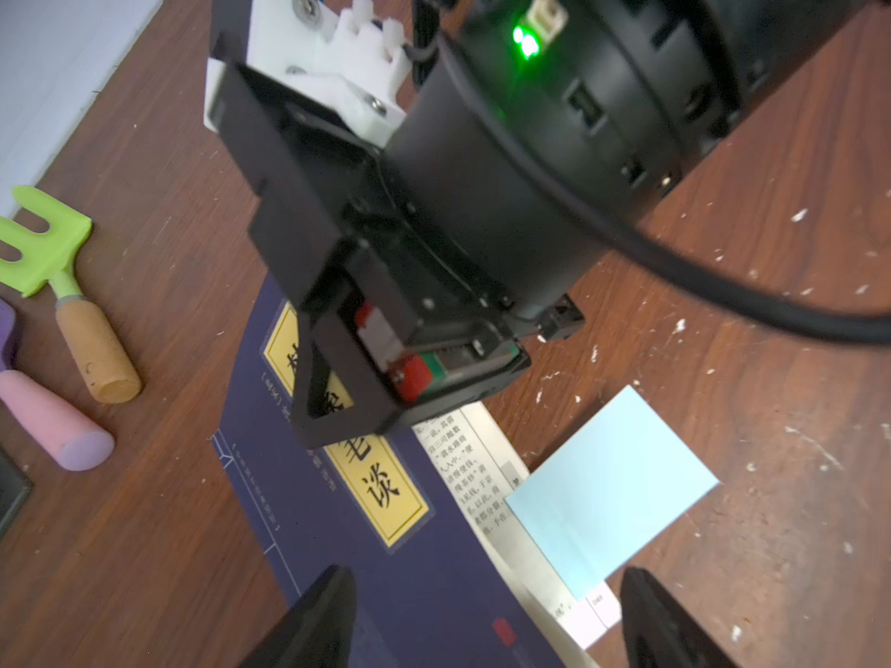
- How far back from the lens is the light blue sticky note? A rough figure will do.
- 18 centimeters
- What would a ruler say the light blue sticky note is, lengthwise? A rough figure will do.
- 8 centimeters
